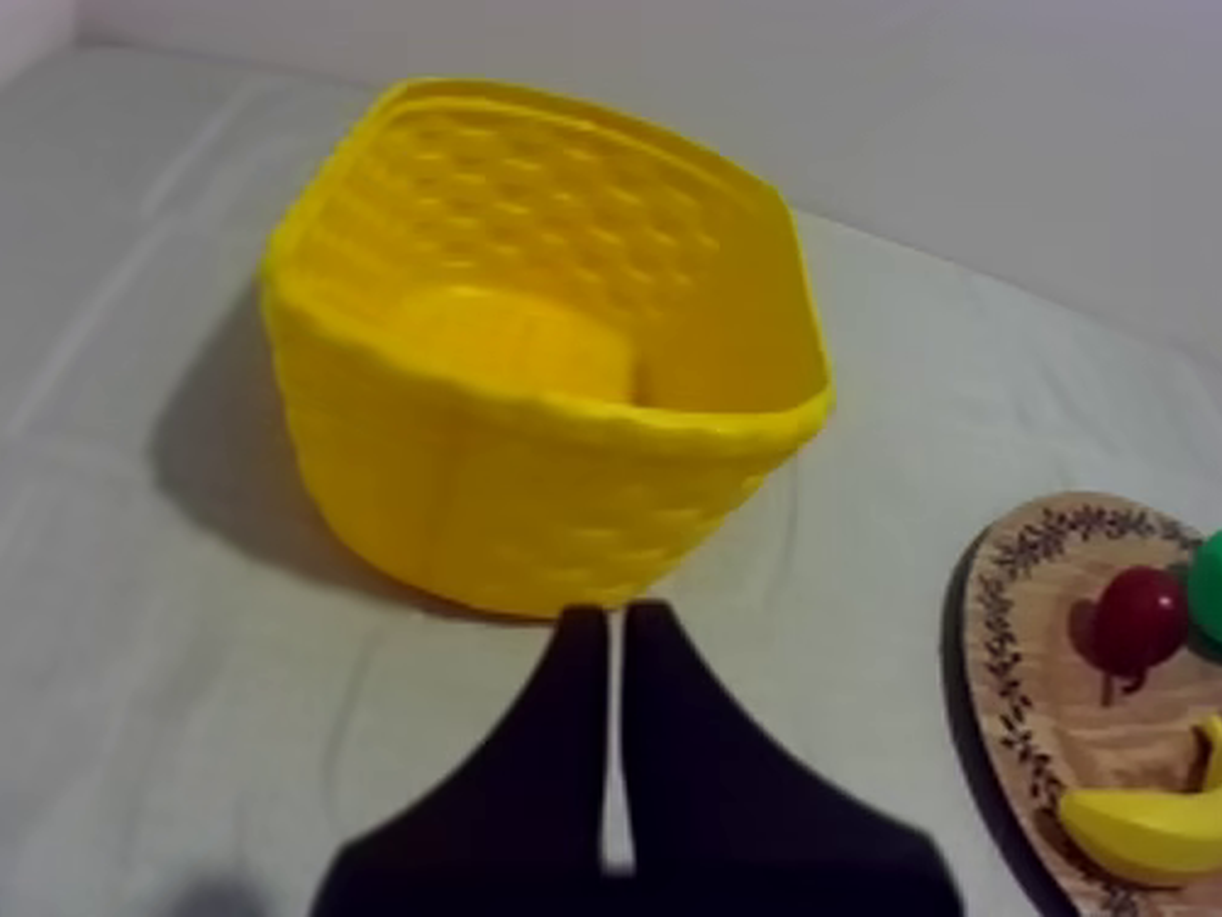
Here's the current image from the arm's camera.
**Looking at the picture, what's the actual width of the yellow basket?
A. 37.3 centimetres
B. 17.7 centimetres**
B.

**Tell me how far it is between the round wooden board at (1050,554) and the yellow basket at (542,325).
A. 29.8 centimetres
B. 63.7 centimetres**
A.

